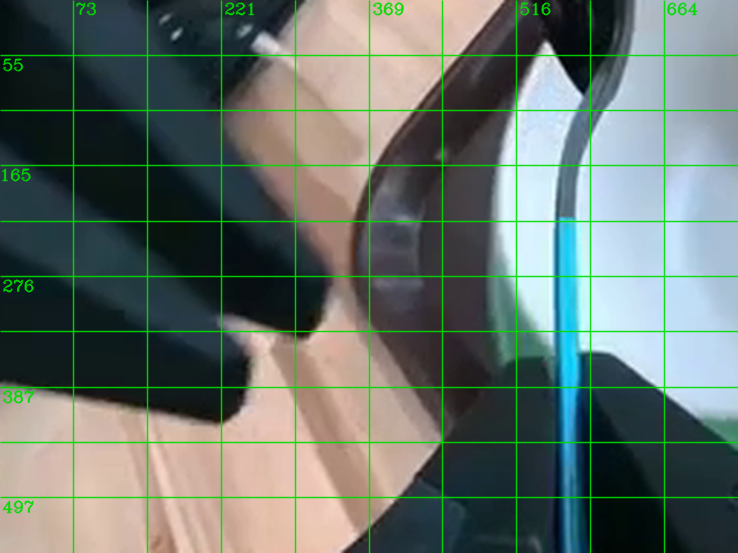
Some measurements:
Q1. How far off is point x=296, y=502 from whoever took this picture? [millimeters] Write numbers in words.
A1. four hundred two millimetres

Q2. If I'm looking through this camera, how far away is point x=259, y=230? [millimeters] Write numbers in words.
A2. one hundred eight millimetres

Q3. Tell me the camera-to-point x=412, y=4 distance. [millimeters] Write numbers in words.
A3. five hundred thirteen millimetres

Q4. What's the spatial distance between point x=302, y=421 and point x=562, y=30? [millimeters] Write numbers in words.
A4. three hundred seven millimetres

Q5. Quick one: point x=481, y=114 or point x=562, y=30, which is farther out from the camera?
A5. point x=481, y=114

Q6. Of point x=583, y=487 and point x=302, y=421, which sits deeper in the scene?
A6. point x=302, y=421

